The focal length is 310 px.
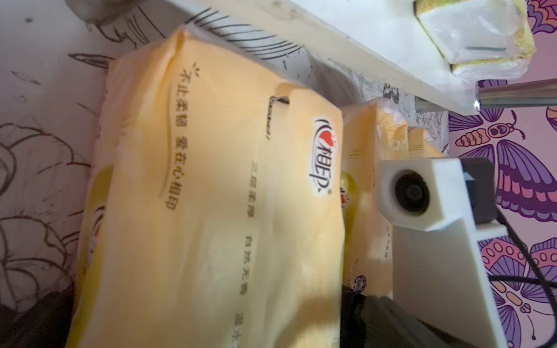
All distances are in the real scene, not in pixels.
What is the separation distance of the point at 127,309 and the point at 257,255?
0.042m

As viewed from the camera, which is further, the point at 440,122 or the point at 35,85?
the point at 440,122

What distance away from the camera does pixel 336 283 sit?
140mm

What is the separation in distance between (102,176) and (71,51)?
4.1cm

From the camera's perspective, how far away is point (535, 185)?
25.66 inches

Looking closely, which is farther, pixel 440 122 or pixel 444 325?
pixel 440 122

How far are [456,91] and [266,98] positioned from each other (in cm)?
24.0

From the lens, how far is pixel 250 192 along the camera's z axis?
0.330 feet

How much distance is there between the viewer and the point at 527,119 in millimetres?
652

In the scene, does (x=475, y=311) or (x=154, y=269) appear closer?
(x=154, y=269)

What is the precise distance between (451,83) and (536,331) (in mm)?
582

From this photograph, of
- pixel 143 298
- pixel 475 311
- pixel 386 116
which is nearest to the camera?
pixel 143 298

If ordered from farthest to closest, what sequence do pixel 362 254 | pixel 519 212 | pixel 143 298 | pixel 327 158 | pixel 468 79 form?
pixel 519 212
pixel 468 79
pixel 362 254
pixel 327 158
pixel 143 298

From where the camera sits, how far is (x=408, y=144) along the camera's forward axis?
1.003ft

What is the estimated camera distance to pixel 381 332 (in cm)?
10.2

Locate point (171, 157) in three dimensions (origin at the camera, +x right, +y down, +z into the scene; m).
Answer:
(-0.029, -0.004, 0.078)

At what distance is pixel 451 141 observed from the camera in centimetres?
71.2

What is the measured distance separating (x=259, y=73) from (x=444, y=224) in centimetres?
10.4

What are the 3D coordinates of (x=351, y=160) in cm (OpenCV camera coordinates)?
(4.1, -0.9, 19.8)

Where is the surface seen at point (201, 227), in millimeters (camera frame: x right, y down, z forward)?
(-22, 14, 86)

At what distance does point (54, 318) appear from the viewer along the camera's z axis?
79 millimetres

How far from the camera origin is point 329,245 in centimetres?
13.3

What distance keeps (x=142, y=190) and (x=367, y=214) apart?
0.496 ft
